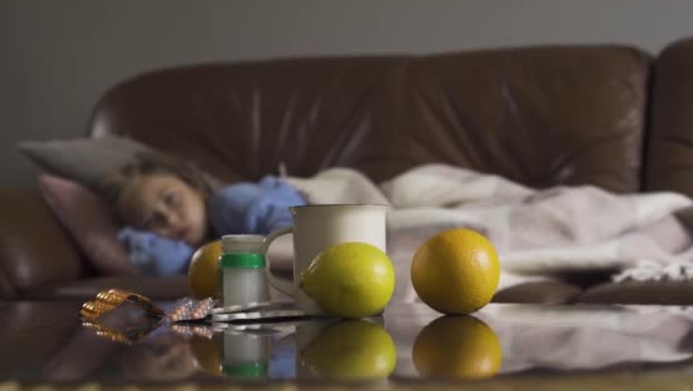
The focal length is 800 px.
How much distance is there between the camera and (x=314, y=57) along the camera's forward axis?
2373 millimetres

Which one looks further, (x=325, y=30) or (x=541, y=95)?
(x=325, y=30)

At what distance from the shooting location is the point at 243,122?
2306mm

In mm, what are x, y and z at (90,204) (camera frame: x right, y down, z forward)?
(-646, 23, 2023)

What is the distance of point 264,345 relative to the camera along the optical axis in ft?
1.94

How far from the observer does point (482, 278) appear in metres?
0.80

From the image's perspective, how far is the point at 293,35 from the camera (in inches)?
107

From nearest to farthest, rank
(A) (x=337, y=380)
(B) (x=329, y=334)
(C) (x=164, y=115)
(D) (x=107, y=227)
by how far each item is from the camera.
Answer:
1. (A) (x=337, y=380)
2. (B) (x=329, y=334)
3. (D) (x=107, y=227)
4. (C) (x=164, y=115)

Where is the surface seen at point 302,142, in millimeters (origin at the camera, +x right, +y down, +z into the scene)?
(-122, -148, 2254)

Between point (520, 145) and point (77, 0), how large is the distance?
1.70 meters

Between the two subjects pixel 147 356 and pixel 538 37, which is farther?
pixel 538 37

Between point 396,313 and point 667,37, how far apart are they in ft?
6.14

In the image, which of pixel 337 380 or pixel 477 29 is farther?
pixel 477 29

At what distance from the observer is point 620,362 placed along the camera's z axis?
1.58 feet

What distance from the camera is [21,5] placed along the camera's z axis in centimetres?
290

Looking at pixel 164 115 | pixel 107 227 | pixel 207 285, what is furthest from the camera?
pixel 164 115

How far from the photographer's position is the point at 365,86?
226 centimetres

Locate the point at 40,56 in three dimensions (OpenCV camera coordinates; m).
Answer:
(-1.10, -0.50, 2.88)

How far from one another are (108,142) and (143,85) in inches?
12.1

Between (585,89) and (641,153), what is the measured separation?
219 millimetres

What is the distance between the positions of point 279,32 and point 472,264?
205cm

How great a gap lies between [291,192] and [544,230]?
2.07 ft

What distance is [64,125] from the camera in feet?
9.36
